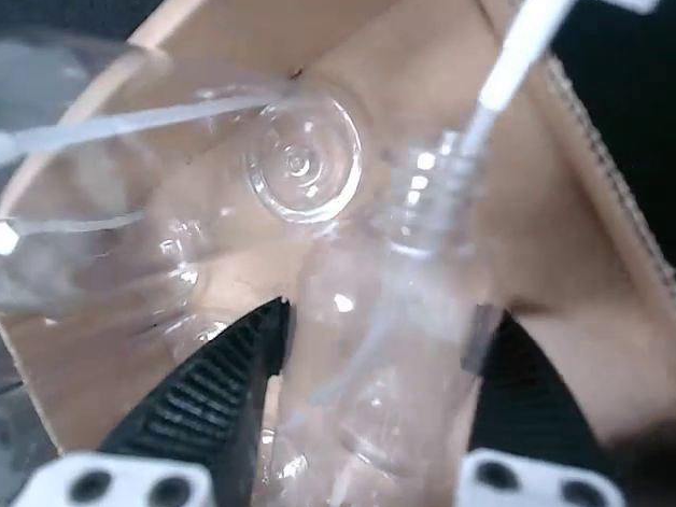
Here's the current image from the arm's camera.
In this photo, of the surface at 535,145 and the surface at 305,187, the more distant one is the surface at 305,187.
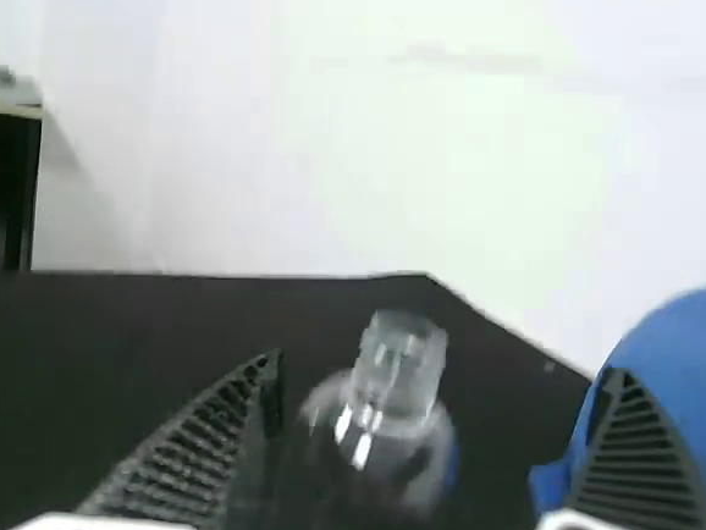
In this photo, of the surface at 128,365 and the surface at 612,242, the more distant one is the surface at 612,242.
